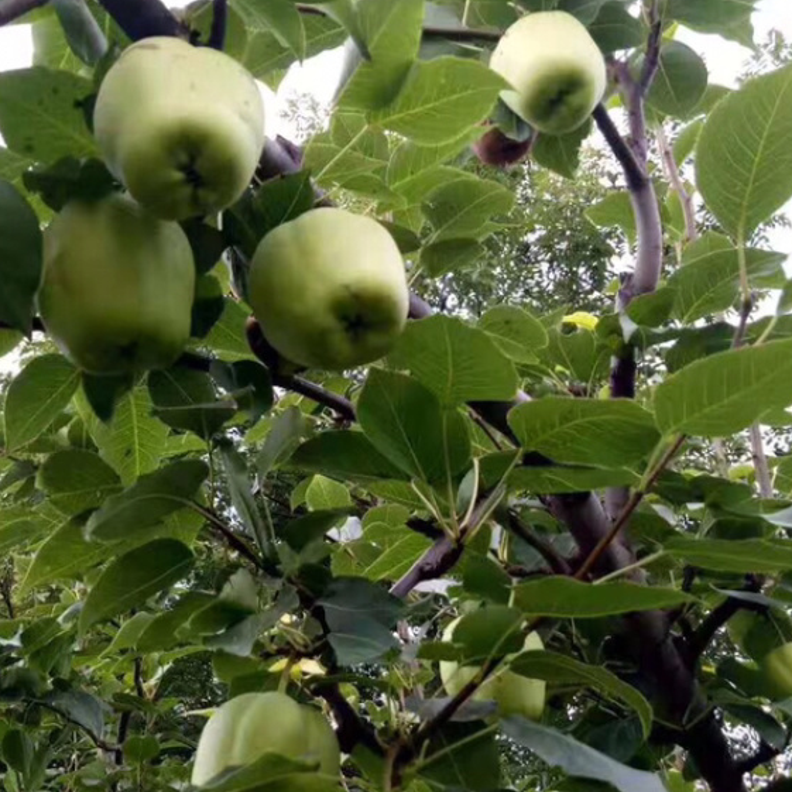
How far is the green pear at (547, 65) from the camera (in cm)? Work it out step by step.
Opposite edges: (549, 11), (549, 135)
Real span ≈ 11.2 cm
Span in the image = 135 − 11 = 124 px
Focal length ≈ 1070 px
Depth = focal length × real span / span in the image = 1070 × 11.2 / 124 = 96.6 cm
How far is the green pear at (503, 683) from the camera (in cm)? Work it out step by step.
Opposite edges: (441, 681), (545, 681)
Real span ≈ 8.7 cm
Span in the image = 545 − 441 = 104 px
Depth = focal length × real span / span in the image = 1070 × 8.7 / 104 = 89.5 cm
